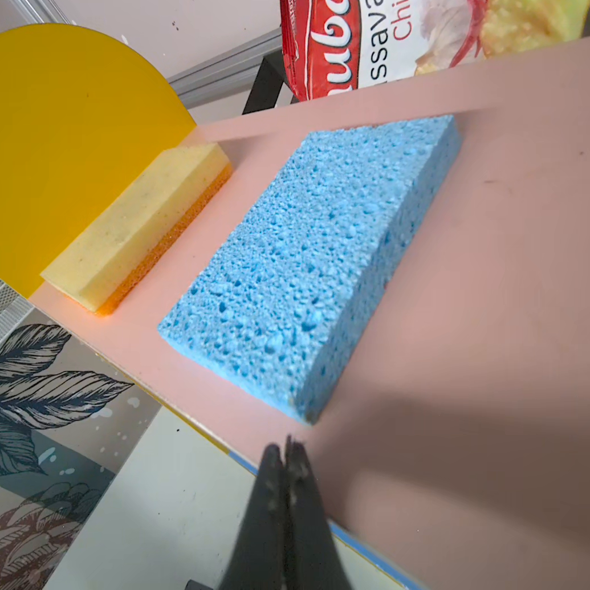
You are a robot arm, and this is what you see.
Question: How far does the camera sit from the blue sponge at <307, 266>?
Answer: The depth is 5.2 inches.

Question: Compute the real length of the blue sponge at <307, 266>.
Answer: 4.5 inches.

